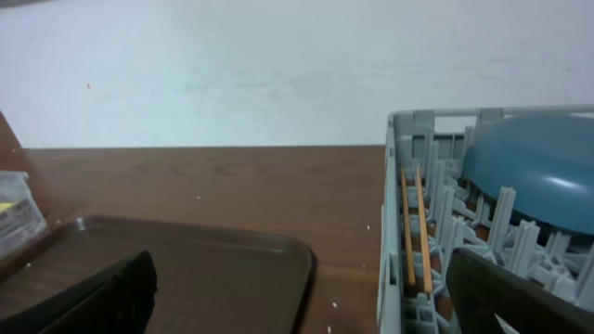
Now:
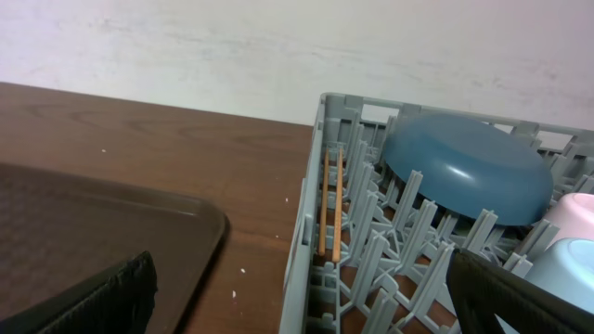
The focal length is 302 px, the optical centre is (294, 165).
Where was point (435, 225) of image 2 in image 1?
[543, 243]
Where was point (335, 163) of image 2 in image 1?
[413, 183]
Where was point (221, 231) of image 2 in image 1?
[309, 267]
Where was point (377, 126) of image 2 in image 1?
[454, 137]
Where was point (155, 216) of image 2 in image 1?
[248, 255]
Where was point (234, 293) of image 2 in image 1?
[329, 329]
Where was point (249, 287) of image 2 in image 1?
[342, 321]
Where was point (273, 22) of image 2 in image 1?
[330, 54]
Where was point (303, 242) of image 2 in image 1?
[392, 281]
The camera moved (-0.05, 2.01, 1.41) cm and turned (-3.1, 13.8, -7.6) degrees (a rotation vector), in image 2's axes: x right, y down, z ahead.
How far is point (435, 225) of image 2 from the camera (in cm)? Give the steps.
In image 1: (543, 243)
Lens distortion: small
Without the rotation = (543, 243) rotated by (3.1, -13.8, 7.6) degrees = (428, 239)
Parallax in y = 239 - 225 = 14 px
Pixels from centre = 239 - 165 = 74 px
Depth = (focal length * move down - pixels from centre * move ahead) / parallax = (302 * 2.01 - 74 * 1.41) / 14 = (607.02 - 104.34) / 14 = 502.68 / 14 = 35.9 cm
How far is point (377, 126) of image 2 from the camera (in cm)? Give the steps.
In image 1: (454, 137)
Lens distortion: small
Without the rotation = (454, 137) rotated by (3.1, -13.8, 7.6) degrees = (374, 139)
Parallax in y = 139 - 126 = 13 px
Pixels from centre = 139 - 165 = -26 px
Depth = (focal length * move down - pixels from centre * move ahead) / parallax = (302 * 2.01 - (-26) * 1.41) / 13 = (607.02 - (-36.66)) / 13 = 643.68 / 13 = 49.5 cm
